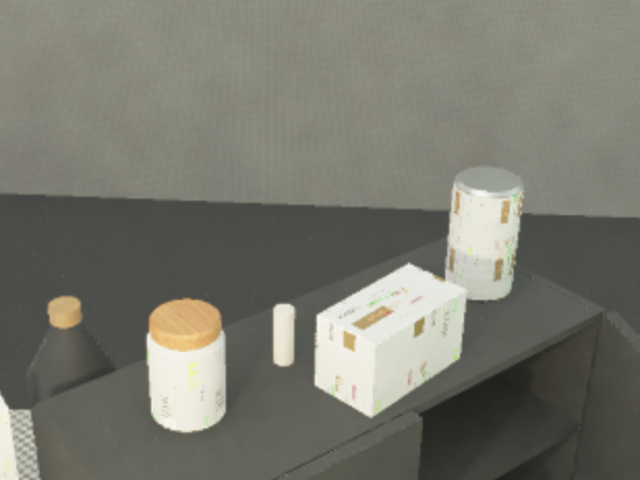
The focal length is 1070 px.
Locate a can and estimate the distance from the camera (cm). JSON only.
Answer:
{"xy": [483, 232], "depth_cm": 103.4}

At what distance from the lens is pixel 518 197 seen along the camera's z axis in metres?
1.030

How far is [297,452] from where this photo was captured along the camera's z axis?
0.866 meters

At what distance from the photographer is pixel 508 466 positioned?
1069 mm

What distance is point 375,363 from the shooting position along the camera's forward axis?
0.882m

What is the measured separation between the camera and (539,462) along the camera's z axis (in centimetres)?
119.5

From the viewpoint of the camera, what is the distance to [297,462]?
2.803ft

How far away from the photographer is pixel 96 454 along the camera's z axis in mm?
854

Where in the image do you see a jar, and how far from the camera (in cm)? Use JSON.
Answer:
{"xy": [187, 365], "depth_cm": 84.3}
